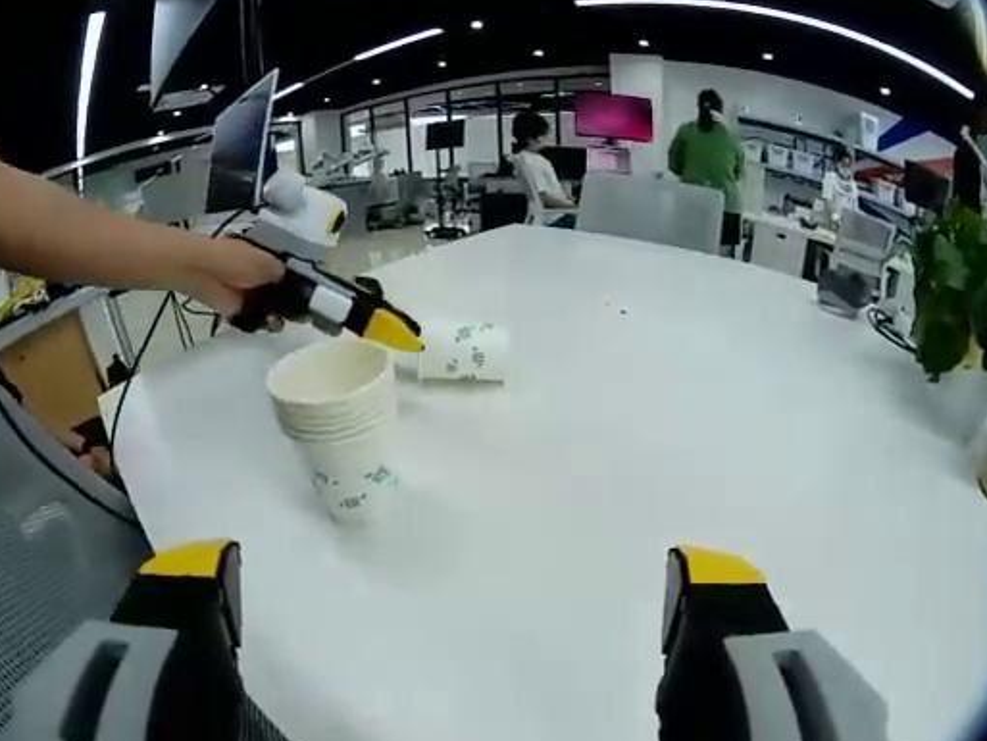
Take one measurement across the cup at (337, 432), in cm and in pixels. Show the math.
Actual size ≈ 5.8 cm
Endpoints: (298, 444), (396, 416)
Size in pixels = √((396 - 298)² + (444 - 416)²) = 102 px
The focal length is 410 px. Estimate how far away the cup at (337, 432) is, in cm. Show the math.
Distance = focal length · actual size / size in pixels = 410 · 5.8 / 102 = 23.3 cm
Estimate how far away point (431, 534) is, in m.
0.244
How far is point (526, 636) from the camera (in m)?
0.175
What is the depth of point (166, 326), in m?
2.674
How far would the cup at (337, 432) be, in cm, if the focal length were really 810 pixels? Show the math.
Distance = focal length · actual size / size in pixels = 810 · 5.8 / 102 = 46.1 cm
